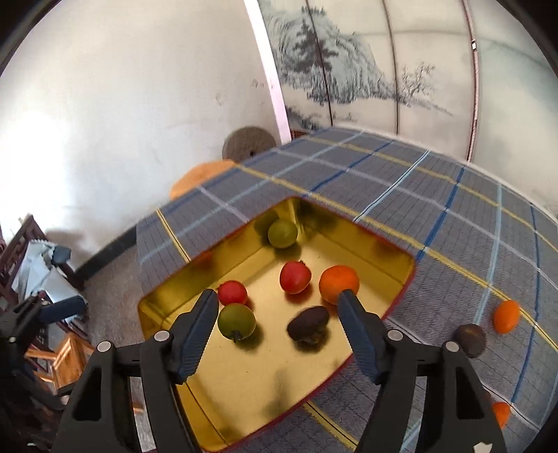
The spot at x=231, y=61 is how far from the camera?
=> I'd estimate 119.4 centimetres.
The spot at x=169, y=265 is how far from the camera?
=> I'd estimate 29.7 centimetres.
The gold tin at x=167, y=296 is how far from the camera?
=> I'd estimate 21.7 centimetres.
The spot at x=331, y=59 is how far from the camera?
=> I'd estimate 93.3 centimetres.
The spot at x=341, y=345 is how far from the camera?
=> I'd estimate 17.3 centimetres.
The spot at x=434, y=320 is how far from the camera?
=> I'd estimate 16.0 centimetres.
